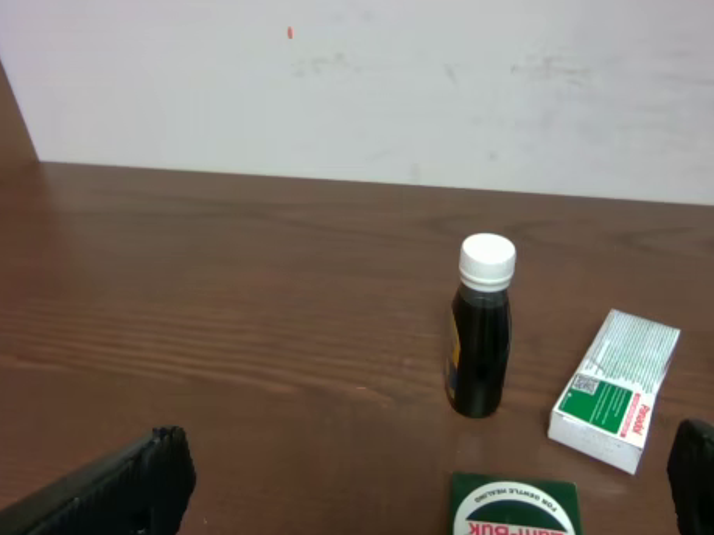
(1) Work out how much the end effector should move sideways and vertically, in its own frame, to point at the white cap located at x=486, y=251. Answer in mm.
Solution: Right: 36 mm and down: 36 mm.
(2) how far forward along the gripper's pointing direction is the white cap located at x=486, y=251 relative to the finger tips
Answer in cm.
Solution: 17.4 cm.
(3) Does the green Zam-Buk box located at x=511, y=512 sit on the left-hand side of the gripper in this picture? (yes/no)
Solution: No.
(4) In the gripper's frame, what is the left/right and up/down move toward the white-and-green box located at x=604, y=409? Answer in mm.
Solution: Right: 106 mm and down: 125 mm.
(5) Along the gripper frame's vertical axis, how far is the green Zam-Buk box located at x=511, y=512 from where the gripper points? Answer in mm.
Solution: Down: 133 mm.
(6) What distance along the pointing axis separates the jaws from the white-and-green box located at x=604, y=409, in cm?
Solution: 15.2 cm.
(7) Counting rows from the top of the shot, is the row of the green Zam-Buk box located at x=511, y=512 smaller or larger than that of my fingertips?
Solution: Larger.
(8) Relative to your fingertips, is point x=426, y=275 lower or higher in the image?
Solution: Higher.
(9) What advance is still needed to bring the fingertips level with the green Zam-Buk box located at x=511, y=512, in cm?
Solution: 9.1 cm.
